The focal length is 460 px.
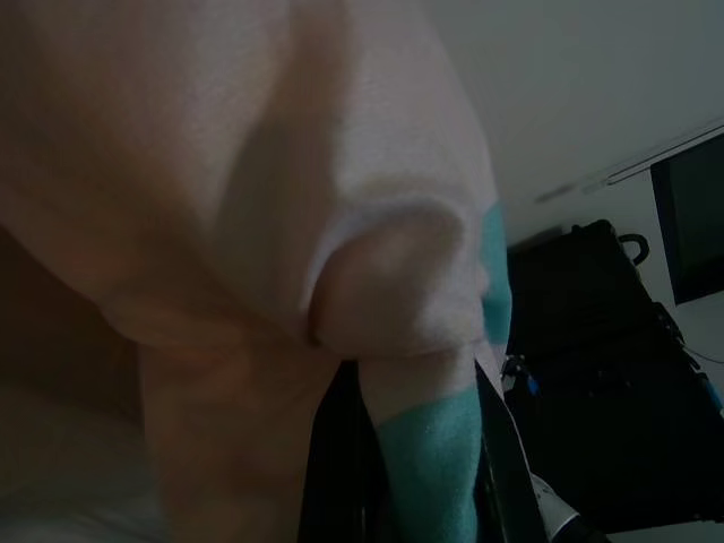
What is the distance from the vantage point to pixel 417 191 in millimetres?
68

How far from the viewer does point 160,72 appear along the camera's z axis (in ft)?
0.216

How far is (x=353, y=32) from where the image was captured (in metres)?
0.073

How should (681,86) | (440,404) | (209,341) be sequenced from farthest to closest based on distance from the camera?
(681,86) → (209,341) → (440,404)

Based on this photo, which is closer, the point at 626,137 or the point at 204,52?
the point at 204,52

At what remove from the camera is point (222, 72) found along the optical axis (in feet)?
0.224

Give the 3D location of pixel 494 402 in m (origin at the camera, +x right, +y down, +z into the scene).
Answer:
(0.020, 0.020, 0.072)

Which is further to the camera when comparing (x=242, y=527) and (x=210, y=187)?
(x=242, y=527)

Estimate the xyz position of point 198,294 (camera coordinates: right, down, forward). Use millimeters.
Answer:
(-36, 5, 98)

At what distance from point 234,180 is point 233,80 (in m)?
0.015

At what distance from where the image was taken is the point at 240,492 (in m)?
0.111

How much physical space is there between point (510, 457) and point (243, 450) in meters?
0.067

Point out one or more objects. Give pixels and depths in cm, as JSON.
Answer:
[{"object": "teal-marked fabric", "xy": [420, 451], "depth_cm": 6.6}]

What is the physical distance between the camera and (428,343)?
0.069m

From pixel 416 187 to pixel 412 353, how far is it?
0.081 feet

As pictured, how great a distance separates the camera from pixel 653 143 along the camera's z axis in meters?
0.894

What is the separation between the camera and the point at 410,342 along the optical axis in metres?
0.069
